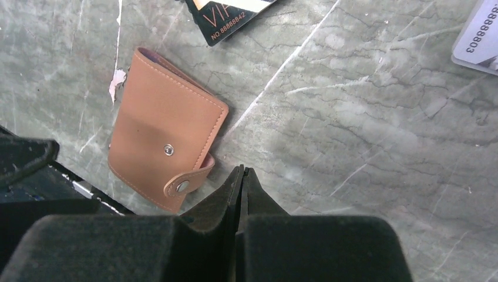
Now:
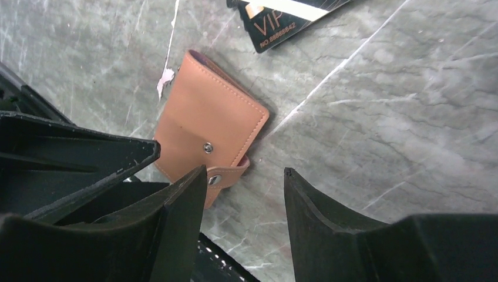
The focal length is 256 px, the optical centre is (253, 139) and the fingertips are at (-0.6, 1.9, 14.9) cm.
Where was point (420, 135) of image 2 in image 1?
[376, 117]
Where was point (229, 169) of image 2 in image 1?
[195, 172]
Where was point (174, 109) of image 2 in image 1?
[129, 112]
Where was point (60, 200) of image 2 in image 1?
out of view
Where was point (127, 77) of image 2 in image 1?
[74, 82]
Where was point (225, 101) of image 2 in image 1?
[182, 100]
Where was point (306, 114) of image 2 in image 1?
[265, 105]
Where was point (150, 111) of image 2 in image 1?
[104, 116]
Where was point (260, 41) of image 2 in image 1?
[211, 33]
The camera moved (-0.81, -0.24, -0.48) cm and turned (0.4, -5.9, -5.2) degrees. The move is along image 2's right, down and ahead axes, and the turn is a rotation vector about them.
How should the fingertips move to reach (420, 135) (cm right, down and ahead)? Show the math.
In image 1: (376, 117)
Lens distortion: small
With the camera's turn undone = (376, 117) rotated by (-0.4, 5.9, 5.2) degrees = (412, 131)
Shift in x = 412 - 420 = -8 px, too small to triangulate
Depth by eye ≈ 13.8 cm
Right of the camera = (x - centre x) * depth / focal length = (420 - 253) * 13.8 / 256 = 9.0 cm
Down from the camera = (y - centre y) * depth / focal length = (135 - 139) * 13.8 / 256 = -0.2 cm
From the fingertips = (right, down, depth) - fingertips = (9.0, -0.2, 13.8) - (-0.6, 1.9, 14.9) = (9.6, -2.1, -1.1) cm
Between the fingers? no
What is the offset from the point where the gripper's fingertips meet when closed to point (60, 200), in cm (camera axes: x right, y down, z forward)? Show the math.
In image 1: out of view, so can't triangulate
Depth by eye ≈ 13.1 cm
Right of the camera ≈ -10.1 cm
Down from the camera ≈ 3.1 cm
From the fingertips = (right, down, depth) - fingertips = (-10.1, 3.1, 13.1) - (-0.6, 1.9, 14.9) = (-9.5, 1.2, -1.8) cm
Between the fingers? no
